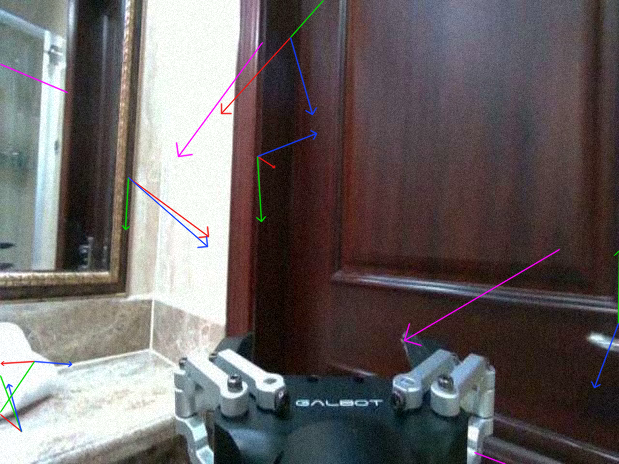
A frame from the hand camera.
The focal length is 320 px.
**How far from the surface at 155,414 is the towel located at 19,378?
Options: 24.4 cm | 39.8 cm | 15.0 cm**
24.4 cm

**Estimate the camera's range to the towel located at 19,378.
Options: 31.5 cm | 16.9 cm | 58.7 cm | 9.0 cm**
58.7 cm

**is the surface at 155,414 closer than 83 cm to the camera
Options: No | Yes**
Yes

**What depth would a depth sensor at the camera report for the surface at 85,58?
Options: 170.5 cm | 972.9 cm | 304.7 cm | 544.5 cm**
170.5 cm

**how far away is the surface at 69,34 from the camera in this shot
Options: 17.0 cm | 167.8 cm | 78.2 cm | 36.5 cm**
167.8 cm

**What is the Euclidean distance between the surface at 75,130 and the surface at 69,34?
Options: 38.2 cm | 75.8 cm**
38.2 cm

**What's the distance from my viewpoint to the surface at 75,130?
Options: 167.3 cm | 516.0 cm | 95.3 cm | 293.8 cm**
167.3 cm

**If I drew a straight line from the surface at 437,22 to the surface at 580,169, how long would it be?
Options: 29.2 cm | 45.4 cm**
29.2 cm

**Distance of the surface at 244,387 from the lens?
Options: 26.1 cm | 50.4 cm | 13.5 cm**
13.5 cm

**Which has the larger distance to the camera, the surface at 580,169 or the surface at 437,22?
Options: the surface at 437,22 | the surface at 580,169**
the surface at 437,22

